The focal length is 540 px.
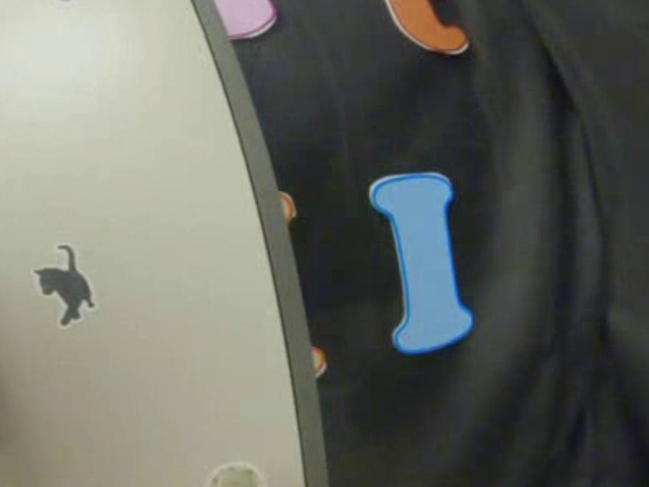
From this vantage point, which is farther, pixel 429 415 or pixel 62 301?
pixel 429 415

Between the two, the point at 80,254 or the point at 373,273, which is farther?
the point at 373,273

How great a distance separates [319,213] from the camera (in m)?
0.750

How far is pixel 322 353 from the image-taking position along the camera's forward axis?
0.727 metres

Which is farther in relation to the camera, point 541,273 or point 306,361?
point 541,273

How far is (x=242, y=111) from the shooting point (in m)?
0.357

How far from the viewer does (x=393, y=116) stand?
812 millimetres

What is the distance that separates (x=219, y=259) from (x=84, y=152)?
12.3 centimetres

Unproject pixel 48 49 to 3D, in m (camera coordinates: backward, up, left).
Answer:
(-0.328, 0.178, 0.182)

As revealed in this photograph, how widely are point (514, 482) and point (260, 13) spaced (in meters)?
0.962

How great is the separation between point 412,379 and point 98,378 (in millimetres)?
557

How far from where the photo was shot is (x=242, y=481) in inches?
12.50

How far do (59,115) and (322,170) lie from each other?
471 millimetres

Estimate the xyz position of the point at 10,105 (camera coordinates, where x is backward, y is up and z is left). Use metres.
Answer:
(-0.313, 0.126, 0.206)

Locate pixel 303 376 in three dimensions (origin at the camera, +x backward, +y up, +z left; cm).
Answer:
(-33.6, -9.9, 1.2)

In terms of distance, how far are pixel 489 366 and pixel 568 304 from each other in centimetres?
21.0

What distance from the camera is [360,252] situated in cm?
76.1

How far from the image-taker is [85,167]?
0.321m

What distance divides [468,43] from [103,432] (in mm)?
938

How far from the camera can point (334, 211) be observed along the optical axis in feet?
2.483

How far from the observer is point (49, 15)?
33.4 cm
